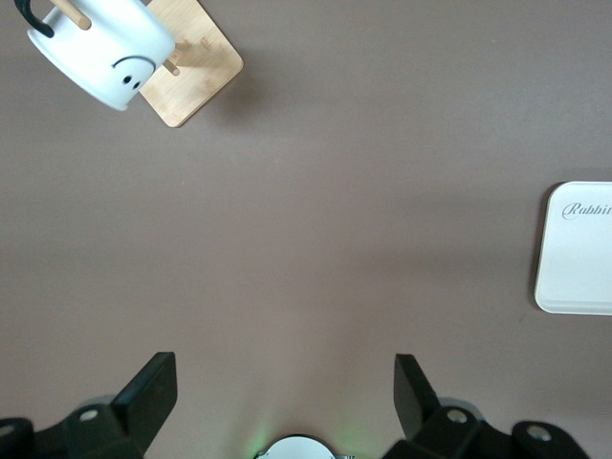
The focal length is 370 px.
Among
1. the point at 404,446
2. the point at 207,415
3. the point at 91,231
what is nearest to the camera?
the point at 404,446

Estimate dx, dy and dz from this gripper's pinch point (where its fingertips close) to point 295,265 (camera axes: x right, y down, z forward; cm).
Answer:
(-1.2, -0.7, 48.2)

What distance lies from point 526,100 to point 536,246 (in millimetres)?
233

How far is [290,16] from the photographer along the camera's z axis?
0.563 m

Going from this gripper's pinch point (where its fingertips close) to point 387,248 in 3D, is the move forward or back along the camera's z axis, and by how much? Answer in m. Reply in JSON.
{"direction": "forward", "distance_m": 0.464}

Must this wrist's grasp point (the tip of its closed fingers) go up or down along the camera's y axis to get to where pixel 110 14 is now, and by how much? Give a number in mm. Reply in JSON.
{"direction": "up", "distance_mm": 238}

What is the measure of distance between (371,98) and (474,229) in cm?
27.2

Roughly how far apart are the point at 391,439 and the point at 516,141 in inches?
22.85

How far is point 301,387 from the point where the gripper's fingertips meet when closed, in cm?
57.9

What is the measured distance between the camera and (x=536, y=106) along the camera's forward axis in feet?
1.852

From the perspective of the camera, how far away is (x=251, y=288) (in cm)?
66.1

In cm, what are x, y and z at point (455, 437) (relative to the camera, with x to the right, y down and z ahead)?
(3.8, 5.3, 9.5)

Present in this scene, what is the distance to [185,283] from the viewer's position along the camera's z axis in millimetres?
669

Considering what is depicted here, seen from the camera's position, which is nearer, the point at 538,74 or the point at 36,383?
the point at 538,74

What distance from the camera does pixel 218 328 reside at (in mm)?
683

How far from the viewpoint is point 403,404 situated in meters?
0.136

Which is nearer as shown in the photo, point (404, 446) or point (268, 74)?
point (404, 446)

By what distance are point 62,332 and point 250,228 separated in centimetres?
42.9

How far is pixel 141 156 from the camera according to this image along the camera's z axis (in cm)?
62.6

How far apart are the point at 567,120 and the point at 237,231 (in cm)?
55.4

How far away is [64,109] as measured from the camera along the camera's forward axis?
24.35 inches

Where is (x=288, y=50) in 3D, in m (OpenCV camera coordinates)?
(-0.032, -0.285, 0.574)

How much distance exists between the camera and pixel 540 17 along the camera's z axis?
1.768ft

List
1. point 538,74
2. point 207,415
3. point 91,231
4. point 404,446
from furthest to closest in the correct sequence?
point 207,415
point 91,231
point 538,74
point 404,446

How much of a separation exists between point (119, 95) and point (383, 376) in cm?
60.5

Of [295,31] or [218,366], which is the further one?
[218,366]

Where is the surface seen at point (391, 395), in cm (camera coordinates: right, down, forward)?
(15.4, 30.1, 68.6)
